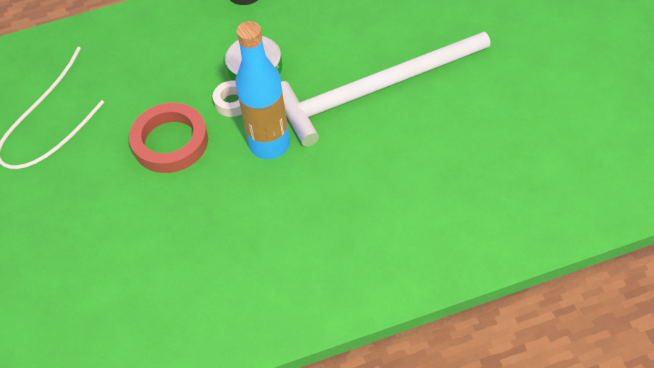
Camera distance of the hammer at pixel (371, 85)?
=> That's 1.32 m.
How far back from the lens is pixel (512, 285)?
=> I'd estimate 1.15 m.
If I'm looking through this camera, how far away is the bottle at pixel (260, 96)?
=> The depth is 1.17 m.
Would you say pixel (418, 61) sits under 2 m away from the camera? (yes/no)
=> yes
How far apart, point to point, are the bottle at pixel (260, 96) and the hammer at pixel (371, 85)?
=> Straight line: 0.22 m.
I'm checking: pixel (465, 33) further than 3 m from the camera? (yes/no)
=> no
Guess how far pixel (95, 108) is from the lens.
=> That's 1.35 m.
